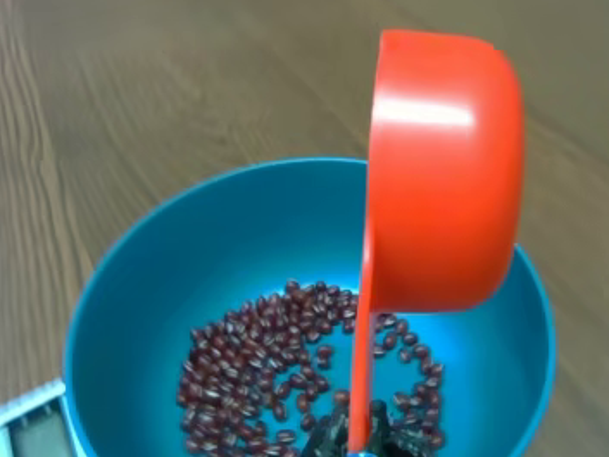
The range from the camera to the spot at pixel (x=321, y=306) is 27 centimetres.
The depth of the spot at pixel (x=38, y=219) is 40 centimetres.
The depth of the spot at pixel (x=147, y=240) is 24 centimetres.
The photo places the spot at pixel (x=380, y=2) at a depth of 65 centimetres.
The photo places the spot at pixel (x=299, y=102) at a depth of 49 centimetres.
Measured from the camera, the spot at pixel (x=61, y=169) is 44 centimetres away.
From the viewpoint of this photo, the spot at pixel (x=426, y=300) is 11 centimetres away.
